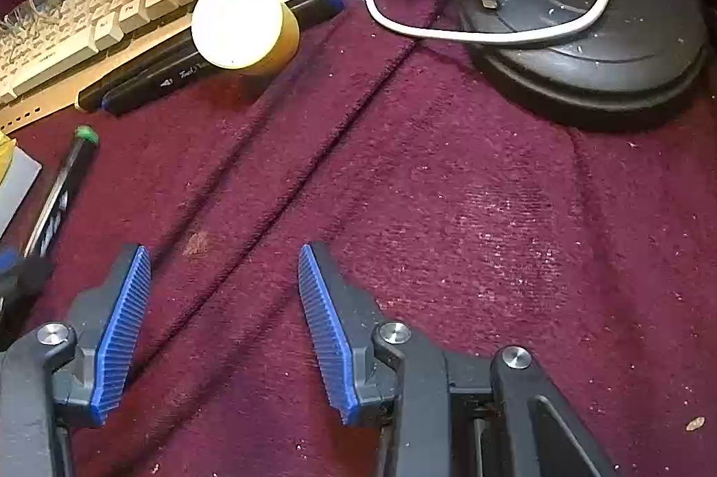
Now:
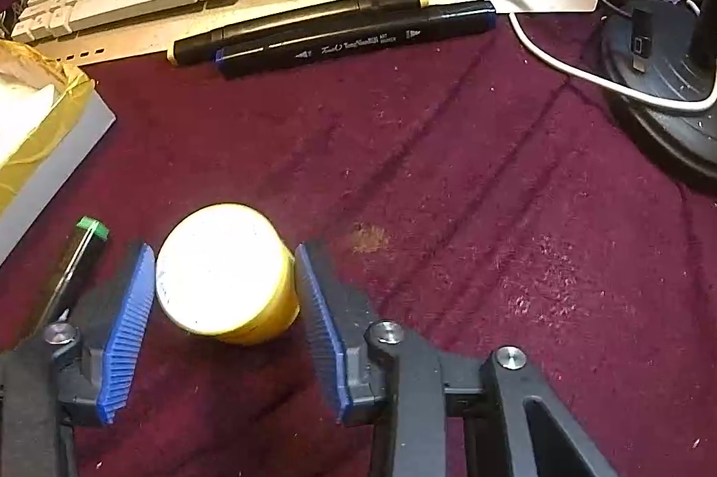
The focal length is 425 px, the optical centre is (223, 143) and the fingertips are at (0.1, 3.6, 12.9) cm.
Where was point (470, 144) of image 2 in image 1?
[297, 137]
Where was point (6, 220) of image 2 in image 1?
out of view
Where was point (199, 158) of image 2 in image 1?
[98, 192]
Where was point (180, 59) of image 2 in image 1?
[85, 107]
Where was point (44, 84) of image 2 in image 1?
out of view
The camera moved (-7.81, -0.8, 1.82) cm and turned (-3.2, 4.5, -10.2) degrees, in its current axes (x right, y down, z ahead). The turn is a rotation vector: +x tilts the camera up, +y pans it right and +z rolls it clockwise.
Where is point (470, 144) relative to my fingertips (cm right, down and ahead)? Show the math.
Same point in image 1: (297, 137)
Lens distortion: too large to triangulate
Depth ~ 14.3 cm
Right of the camera ~ 9.5 cm
Down from the camera ~ 0.0 cm
Offset = (right, down, depth) - fingertips = (9.5, 0.0, 14.3) - (0.1, 3.6, 12.9) = (9.4, -3.6, 1.4) cm
Is that point where the fingertips would close? no
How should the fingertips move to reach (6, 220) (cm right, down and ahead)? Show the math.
Same point in image 1: out of view, so can't triangulate
Depth ~ 19.1 cm
Right of the camera ~ -10.9 cm
Down from the camera ~ 3.8 cm
Offset = (right, down, depth) - fingertips = (-10.9, 3.8, 19.1) - (0.1, 3.6, 12.9) = (-11.0, 0.2, 6.2) cm
Is that point where the fingertips would close? no
